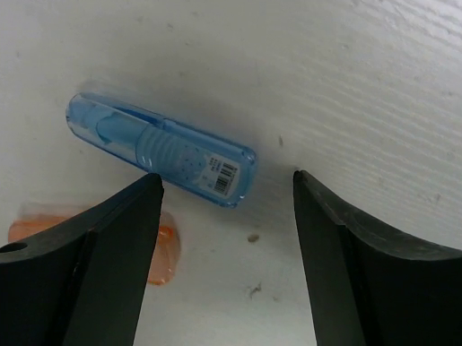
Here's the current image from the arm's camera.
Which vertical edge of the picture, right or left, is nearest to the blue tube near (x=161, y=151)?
Left
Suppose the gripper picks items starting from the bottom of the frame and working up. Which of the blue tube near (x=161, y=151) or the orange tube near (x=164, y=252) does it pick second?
The blue tube
